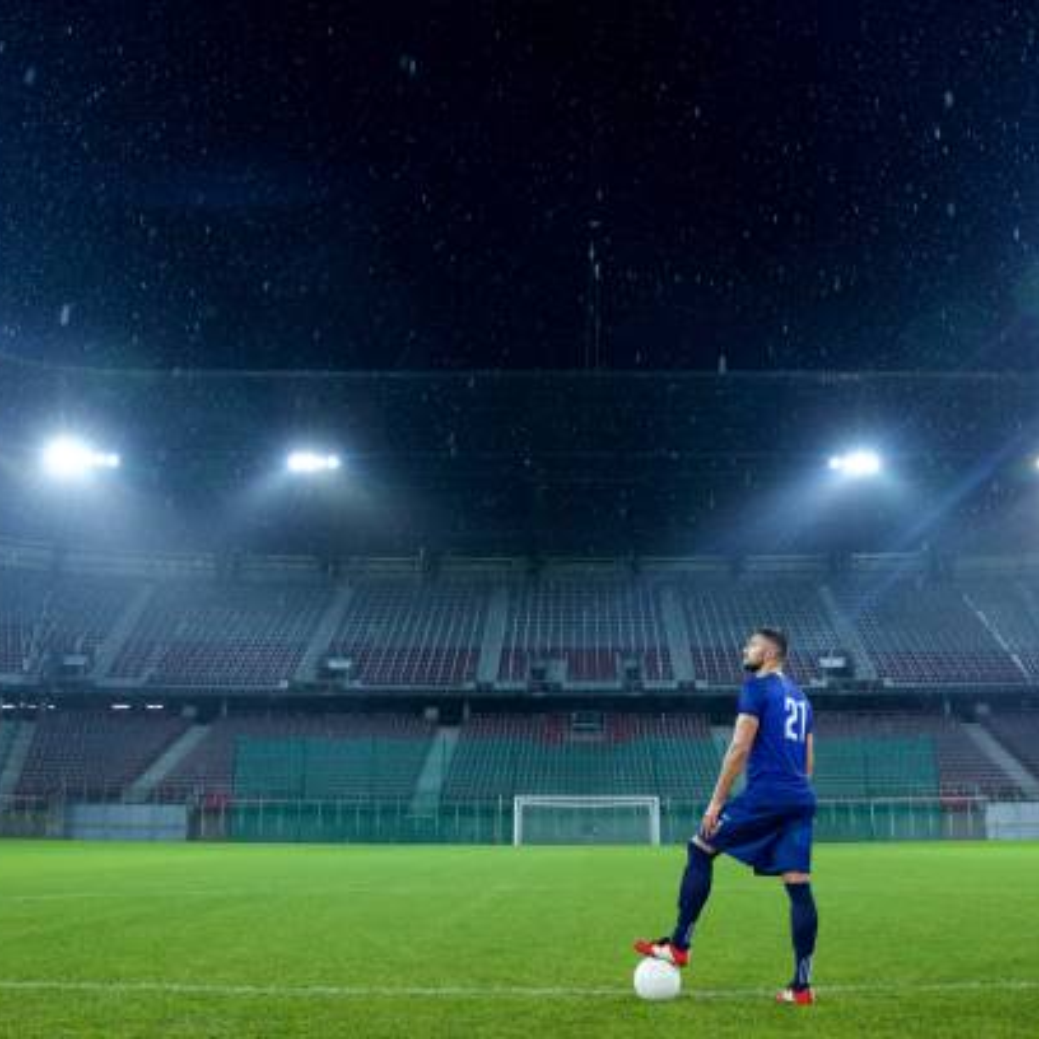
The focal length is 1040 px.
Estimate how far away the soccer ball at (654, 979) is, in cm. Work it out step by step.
Edges: (632, 979), (682, 979)
Real size ≈ 26.6 cm
Apparent size = 682 - 632 = 50 px
Distance = focal length × real size / apparent size = 1040 × 26.6 / 50 = 553.3 cm
